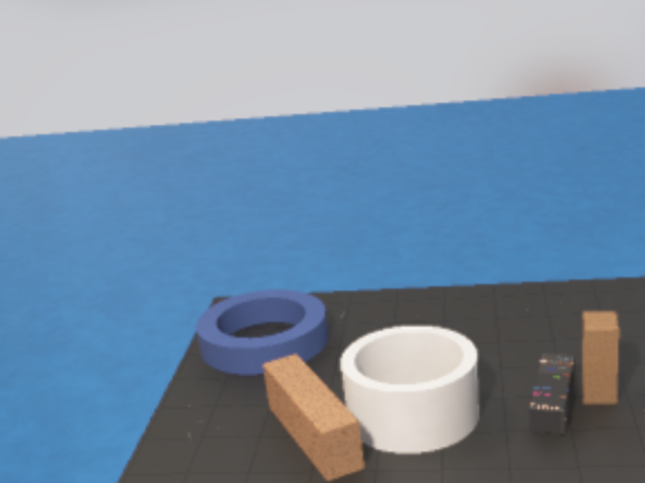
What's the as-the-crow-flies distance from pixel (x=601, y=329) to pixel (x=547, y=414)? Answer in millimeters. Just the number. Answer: 68
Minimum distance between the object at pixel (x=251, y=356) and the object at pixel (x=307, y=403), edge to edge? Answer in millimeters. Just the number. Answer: 50
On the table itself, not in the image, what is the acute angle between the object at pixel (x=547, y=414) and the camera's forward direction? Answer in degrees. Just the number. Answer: 21
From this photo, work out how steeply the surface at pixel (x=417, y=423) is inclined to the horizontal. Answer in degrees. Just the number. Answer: 90
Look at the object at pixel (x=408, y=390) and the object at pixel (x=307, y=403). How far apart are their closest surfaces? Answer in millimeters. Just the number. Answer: 12
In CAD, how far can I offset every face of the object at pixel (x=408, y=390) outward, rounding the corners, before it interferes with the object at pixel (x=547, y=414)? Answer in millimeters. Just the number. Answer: 36
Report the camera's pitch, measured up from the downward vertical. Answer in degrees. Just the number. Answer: 69
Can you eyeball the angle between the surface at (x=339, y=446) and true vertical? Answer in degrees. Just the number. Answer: 0
